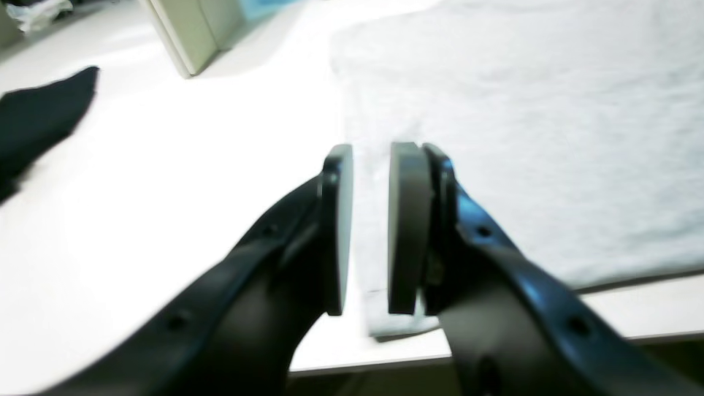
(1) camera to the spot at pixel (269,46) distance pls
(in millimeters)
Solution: 585 millimeters
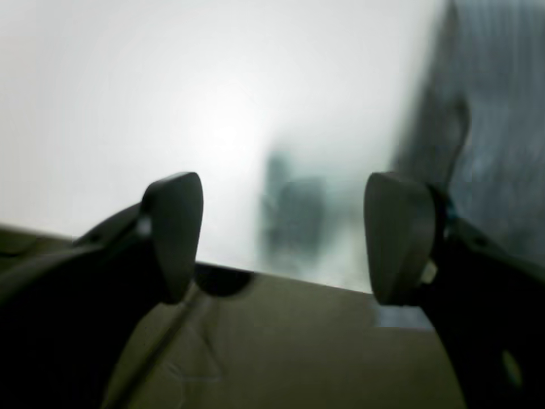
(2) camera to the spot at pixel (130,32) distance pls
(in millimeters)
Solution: 188 millimeters
